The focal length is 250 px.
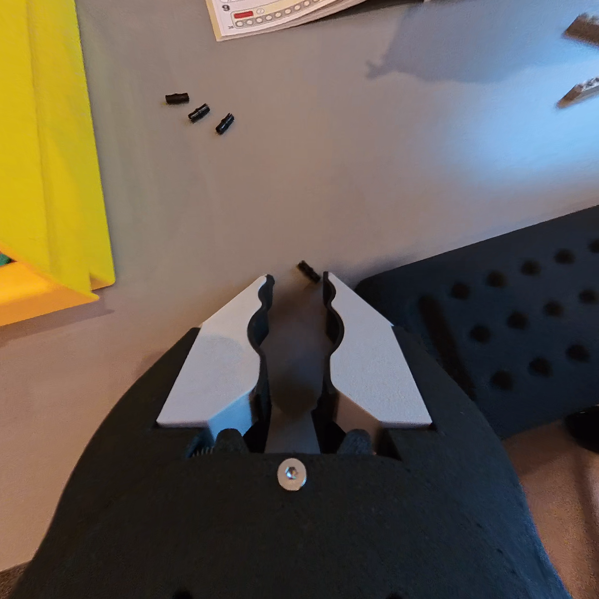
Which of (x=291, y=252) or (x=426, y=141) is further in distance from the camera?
(x=426, y=141)

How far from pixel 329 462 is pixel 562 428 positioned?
177 millimetres

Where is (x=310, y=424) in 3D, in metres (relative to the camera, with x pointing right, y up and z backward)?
(0.006, -0.068, -0.138)

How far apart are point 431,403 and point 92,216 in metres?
0.189

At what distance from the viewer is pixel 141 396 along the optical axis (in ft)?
0.230

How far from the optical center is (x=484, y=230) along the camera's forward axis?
16.6 centimetres

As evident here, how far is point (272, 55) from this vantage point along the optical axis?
0.199 m

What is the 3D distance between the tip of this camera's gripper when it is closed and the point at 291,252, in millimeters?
18

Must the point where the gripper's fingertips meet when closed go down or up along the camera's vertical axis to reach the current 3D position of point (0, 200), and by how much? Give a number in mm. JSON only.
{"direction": "up", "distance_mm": 20}

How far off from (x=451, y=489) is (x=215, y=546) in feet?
0.150

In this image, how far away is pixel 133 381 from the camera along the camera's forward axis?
0.464ft

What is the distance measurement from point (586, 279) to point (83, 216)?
27.4cm

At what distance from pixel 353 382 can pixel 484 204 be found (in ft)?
0.563

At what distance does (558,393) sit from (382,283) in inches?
3.88

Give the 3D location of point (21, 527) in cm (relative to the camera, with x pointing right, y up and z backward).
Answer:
(-13.8, -11.3, -12.5)

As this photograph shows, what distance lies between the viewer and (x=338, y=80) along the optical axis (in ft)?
0.637

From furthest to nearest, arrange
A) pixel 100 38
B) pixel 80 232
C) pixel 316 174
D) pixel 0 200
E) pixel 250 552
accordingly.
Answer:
pixel 100 38 > pixel 316 174 > pixel 80 232 > pixel 0 200 > pixel 250 552

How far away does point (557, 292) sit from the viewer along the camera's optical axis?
13.4cm

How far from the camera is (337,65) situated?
0.649 ft

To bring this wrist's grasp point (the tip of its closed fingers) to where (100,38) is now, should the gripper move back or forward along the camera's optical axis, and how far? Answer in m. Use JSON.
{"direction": "forward", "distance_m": 0.048}

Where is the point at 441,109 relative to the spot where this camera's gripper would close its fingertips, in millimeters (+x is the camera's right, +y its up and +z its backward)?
(107, 128, -36)

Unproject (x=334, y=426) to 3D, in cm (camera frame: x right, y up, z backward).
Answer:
(1.9, -6.9, -13.7)

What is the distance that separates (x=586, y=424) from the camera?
0.143m

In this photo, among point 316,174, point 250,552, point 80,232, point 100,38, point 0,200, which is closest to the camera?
point 250,552

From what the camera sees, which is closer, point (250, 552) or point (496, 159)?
point (250, 552)

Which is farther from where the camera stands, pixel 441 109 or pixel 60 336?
pixel 441 109

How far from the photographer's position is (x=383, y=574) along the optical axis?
0.127ft
